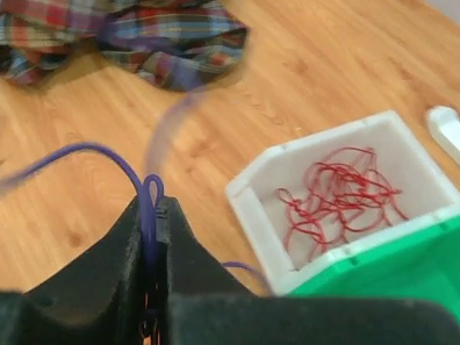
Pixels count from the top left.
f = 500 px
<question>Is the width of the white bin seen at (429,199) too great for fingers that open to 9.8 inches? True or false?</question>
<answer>False.</answer>
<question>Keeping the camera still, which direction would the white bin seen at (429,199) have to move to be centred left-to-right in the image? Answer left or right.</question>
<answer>Left.</answer>
